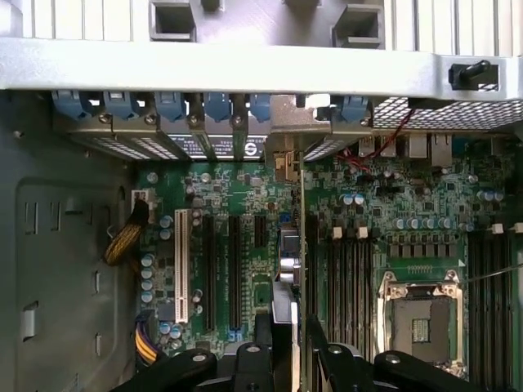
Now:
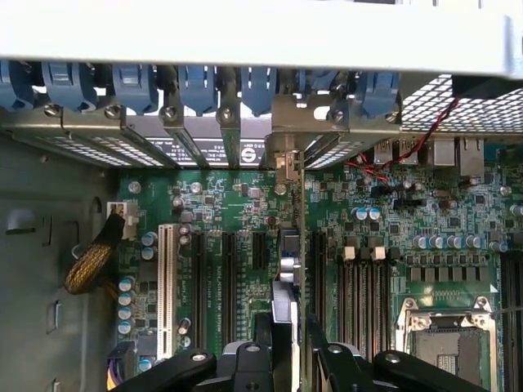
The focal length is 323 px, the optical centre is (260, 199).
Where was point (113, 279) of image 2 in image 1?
[136, 257]
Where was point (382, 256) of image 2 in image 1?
[365, 235]
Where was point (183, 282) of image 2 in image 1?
[195, 258]
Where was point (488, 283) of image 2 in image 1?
[457, 259]
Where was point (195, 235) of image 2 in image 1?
[206, 218]
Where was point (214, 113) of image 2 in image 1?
[228, 119]
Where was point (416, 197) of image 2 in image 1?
[395, 184]
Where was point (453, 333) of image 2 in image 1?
[426, 301]
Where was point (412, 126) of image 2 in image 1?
[386, 126]
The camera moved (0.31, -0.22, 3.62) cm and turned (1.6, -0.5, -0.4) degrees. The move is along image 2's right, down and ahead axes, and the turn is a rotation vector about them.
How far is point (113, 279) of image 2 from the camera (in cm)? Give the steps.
Match in image 1: (136, 257)
Lens distortion: small
Without the rotation = (136, 257) rotated by (-1.6, 0.5, 0.4) degrees = (138, 265)
Disparity in x = 138 - 113 = 25 px
Pixels from centre = 138 - 260 = -122 px
Depth = (focal length × move right - pixels from centre × move ahead) / disparity = (323 × 0.31 - (-122) × 3.62) / 25 = (100.13 - (-441.64)) / 25 = 541.77 / 25 = 21.7 cm
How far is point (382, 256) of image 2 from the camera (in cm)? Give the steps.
Match in image 1: (365, 235)
Lens distortion: small
Without the rotation = (365, 235) rotated by (-1.6, 0.5, 0.4) degrees = (368, 245)
Disparity in x = 368 - 382 = -14 px
Pixels from centre = 368 - 260 = 108 px
Depth = (focal length × move right - pixels from centre × move ahead) / disparity = (323 × 0.31 - 108 × 3.62) / (-14) = (100.13 - 390.96) / (-14) = -290.83 / (-14) = 20.8 cm
